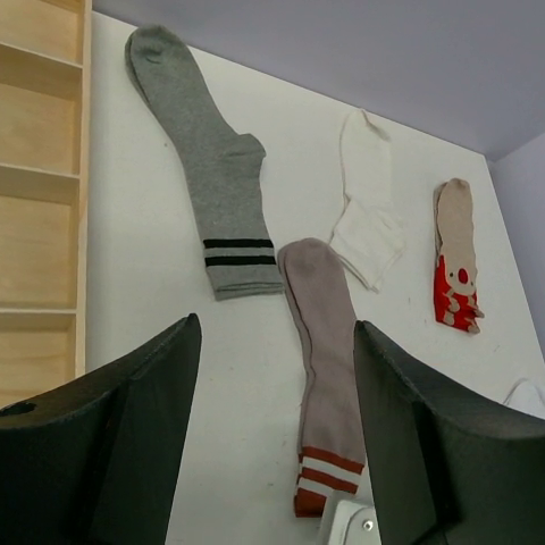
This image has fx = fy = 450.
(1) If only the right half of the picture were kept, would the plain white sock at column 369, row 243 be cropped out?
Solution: no
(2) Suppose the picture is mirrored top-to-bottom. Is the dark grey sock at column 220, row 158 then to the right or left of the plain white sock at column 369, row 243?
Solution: left
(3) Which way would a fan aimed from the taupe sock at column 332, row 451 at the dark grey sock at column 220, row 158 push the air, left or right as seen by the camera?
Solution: left
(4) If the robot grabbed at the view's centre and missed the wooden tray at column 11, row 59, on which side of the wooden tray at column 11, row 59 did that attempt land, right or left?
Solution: right
